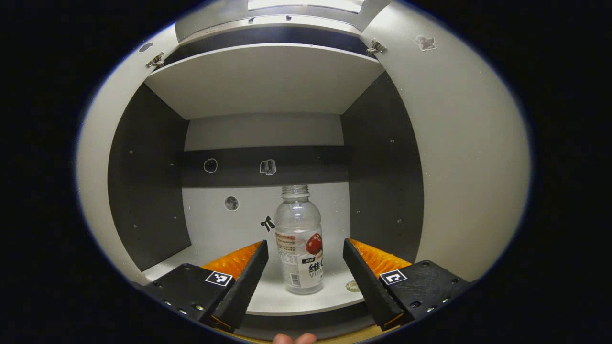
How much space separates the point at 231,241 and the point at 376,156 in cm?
40.9

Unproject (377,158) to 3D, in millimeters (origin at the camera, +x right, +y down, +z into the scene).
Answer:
(137, -34, 268)

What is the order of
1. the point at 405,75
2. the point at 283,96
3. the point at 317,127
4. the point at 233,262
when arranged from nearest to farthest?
1. the point at 233,262
2. the point at 405,75
3. the point at 283,96
4. the point at 317,127

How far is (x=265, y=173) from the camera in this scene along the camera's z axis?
1.190ft

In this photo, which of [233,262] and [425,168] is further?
[425,168]

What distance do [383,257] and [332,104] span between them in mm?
386

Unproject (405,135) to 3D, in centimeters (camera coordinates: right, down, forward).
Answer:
(14.9, -6.4, 18.6)

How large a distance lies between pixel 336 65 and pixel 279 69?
0.104 meters

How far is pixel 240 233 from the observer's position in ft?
1.105

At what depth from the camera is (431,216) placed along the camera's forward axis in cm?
13.6

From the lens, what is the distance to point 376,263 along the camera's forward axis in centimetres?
8.8

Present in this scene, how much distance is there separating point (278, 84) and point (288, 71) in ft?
0.149

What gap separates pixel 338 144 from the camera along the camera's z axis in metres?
0.412

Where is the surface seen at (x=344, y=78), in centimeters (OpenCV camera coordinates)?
(8.1, -22.0, 24.6)

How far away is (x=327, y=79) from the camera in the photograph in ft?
0.829

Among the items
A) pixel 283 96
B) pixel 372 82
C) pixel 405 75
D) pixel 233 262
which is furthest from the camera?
pixel 283 96

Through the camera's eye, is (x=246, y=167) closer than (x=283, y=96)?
No

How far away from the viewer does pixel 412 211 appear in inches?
6.91

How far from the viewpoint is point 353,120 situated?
348 mm

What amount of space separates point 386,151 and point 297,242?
21.6cm

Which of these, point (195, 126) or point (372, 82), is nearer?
point (372, 82)

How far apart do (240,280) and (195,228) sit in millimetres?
358

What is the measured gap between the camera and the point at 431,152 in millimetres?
140
